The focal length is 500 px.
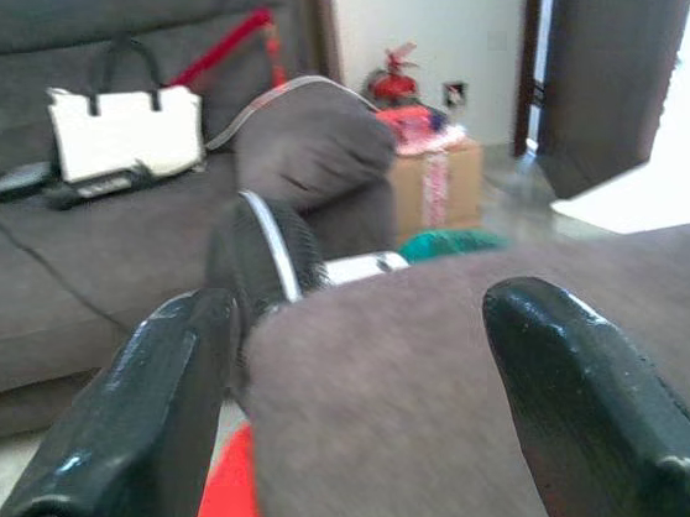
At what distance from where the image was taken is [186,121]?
1.040 metres

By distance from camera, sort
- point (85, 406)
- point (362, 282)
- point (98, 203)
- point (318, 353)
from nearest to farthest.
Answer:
1. point (85, 406)
2. point (318, 353)
3. point (362, 282)
4. point (98, 203)

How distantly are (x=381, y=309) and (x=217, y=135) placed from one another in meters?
0.911

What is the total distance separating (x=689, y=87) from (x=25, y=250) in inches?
52.23

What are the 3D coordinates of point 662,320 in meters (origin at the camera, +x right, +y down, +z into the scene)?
(0.224, 0.044, 0.355)

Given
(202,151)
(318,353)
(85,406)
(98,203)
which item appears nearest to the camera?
(85,406)

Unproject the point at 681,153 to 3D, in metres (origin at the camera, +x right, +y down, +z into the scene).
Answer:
(0.731, -0.226, 1.095)

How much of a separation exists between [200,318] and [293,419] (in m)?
0.263

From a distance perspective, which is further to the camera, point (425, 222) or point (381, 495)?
point (425, 222)

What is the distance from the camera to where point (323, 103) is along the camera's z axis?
894 millimetres

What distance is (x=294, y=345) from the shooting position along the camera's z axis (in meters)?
0.363

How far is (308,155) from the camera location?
79.4 cm

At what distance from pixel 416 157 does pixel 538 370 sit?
98.4 centimetres

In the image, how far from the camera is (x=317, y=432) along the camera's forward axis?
313 millimetres

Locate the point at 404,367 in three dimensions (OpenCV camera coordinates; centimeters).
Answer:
(4.0, 7.4, 33.2)

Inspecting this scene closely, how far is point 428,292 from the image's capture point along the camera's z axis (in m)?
0.386

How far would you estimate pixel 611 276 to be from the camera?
0.391 metres

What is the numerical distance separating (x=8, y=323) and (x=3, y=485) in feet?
1.186

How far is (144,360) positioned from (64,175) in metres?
1.100

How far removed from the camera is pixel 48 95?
109.2 centimetres

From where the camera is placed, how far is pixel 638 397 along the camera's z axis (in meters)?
0.063

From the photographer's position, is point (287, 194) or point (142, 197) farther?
point (142, 197)

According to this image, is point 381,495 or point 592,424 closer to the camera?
point 592,424
